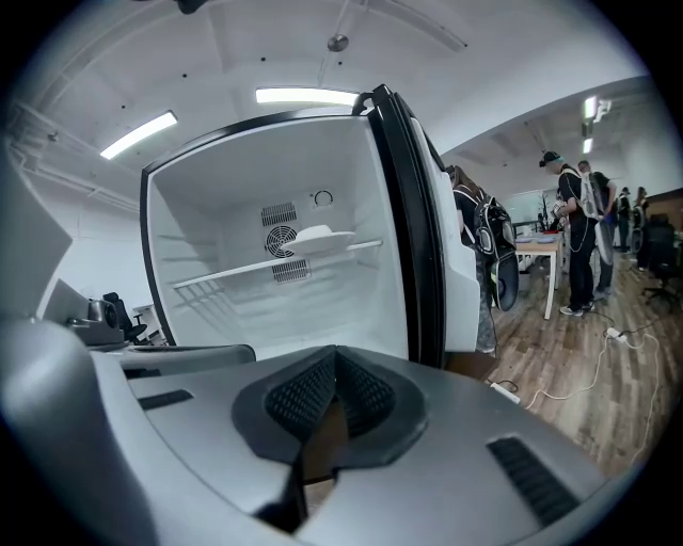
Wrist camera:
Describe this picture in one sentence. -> A wide fisheye view past a grey gripper shows an open, mostly empty fridge with a white dish on its shelf, while several people stand in a workspace with a wood-look floor to the right.
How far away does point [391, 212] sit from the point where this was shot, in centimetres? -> 21.6 cm
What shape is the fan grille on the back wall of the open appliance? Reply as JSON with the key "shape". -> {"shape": "round"}
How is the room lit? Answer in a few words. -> Brightly, by ceiling strip lights
